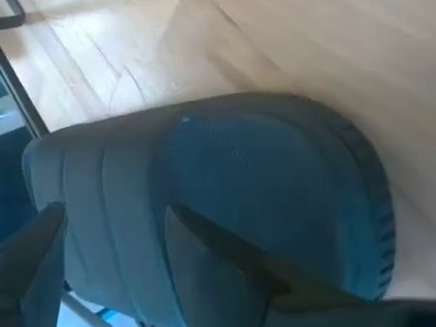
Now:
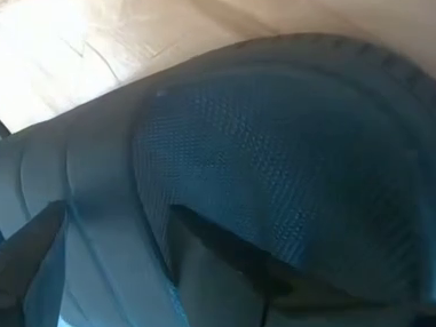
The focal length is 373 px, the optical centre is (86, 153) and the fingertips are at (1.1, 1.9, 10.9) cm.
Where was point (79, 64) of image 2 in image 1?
[116, 83]
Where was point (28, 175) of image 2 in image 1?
[70, 166]
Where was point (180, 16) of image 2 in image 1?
[198, 65]
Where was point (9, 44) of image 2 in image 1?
[61, 52]
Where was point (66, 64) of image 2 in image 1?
[106, 81]
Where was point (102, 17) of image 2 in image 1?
[141, 51]
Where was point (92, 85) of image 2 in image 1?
[124, 102]
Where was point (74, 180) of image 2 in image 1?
[107, 175]
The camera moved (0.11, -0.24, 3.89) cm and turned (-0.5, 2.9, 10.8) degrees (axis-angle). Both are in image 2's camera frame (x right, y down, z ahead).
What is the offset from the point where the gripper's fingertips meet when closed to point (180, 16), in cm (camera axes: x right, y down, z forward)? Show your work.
Same point in image 1: (198, 65)
Lens distortion: small
With the camera's turn undone = (198, 65) rotated by (0.5, -2.9, -10.8) degrees = (160, 45)
Disparity in y = 45 - 16 = 29 px
Pixels from centre = 45 - 153 = -108 px
Depth = (focal length * move down - pixels from centre * move ahead) / disparity = (373 * (-0.24) - (-108) * 3.89) / 29 = (-89.52 - (-420.12)) / 29 = 330.6 / 29 = 11.4 cm
Right of the camera = (x - centre x) * depth / focal length = (180 - 86) * 11.4 / 373 = 2.9 cm
Down from the camera = (y - centre y) * depth / focal length = (16 - 153) * 11.4 / 373 = -4.2 cm
From the fingertips = (right, down, depth) - fingertips = (2.9, -4.2, 11.4) - (1.1, 1.9, 10.9) = (1.8, -6.1, 0.5) cm
Between the fingers? no
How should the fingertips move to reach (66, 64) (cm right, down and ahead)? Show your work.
Same point in image 1: (106, 81)
Lens distortion: small, but the point shifts too little to triangulate reliably
Estimated depth ~ 17.9 cm
Right of the camera = (x - centre x) * depth / focal length = (66 - 86) * 17.9 / 373 = -1.0 cm
Down from the camera = (y - centre y) * depth / focal length = (64 - 153) * 17.9 / 373 = -4.3 cm
From the fingertips = (right, down, depth) - fingertips = (-1.0, -4.3, 17.9) - (1.1, 1.9, 10.9) = (-2.1, -6.2, 7.0) cm
Between the fingers? no
